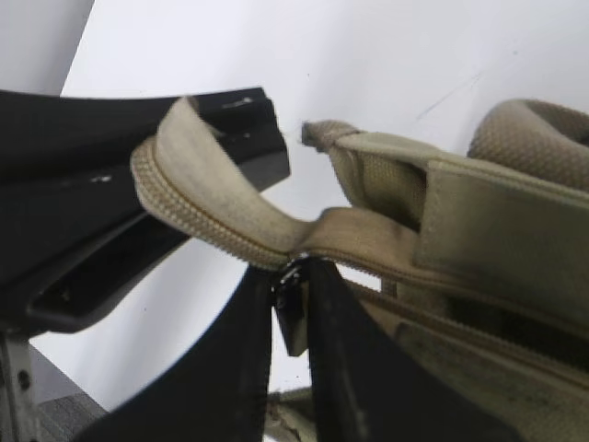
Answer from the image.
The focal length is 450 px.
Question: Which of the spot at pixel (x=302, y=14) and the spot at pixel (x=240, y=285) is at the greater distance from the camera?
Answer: the spot at pixel (x=302, y=14)

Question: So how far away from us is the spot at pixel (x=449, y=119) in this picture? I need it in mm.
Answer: approximately 305 mm

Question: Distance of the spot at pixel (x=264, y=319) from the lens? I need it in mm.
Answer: approximately 90 mm

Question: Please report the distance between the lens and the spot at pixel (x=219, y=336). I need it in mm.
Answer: approximately 83 mm

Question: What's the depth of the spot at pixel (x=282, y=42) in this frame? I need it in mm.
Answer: approximately 375 mm

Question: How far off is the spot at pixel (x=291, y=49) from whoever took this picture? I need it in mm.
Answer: approximately 371 mm

